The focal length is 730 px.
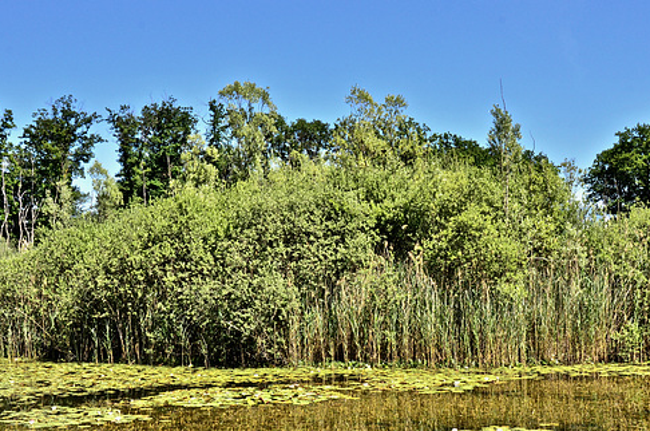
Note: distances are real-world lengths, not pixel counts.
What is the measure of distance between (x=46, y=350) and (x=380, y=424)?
11006 mm

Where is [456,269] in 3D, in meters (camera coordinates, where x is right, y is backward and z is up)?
(2.56, -14.20, -1.05)

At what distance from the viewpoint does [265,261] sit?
14.5 m

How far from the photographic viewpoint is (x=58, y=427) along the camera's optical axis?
831 cm

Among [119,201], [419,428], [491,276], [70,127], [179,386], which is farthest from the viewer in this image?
[70,127]

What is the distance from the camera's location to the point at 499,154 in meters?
16.6

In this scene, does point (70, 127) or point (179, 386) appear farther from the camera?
point (70, 127)

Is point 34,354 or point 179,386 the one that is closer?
point 179,386

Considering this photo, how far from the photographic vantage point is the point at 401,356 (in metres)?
13.5

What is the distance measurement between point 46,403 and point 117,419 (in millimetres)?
2024

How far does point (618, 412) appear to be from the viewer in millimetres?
8520

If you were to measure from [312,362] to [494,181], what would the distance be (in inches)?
246

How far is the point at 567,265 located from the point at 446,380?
488 cm

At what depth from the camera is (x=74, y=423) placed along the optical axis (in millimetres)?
8496

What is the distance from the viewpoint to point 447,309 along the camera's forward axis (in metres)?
13.3

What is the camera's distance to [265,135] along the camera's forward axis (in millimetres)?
48617

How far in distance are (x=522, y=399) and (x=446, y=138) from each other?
40.3m

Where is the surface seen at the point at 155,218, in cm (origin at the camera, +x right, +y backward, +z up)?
(-360, -1576, -8)

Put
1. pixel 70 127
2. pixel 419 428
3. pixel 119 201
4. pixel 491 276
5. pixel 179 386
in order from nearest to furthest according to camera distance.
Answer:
pixel 419 428, pixel 179 386, pixel 491 276, pixel 119 201, pixel 70 127

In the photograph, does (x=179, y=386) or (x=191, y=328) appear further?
(x=191, y=328)

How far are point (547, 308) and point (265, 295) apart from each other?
17.0 ft

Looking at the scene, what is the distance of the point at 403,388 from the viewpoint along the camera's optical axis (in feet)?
35.0

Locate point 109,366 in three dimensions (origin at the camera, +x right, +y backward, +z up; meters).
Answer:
(-4.24, -14.46, -2.96)
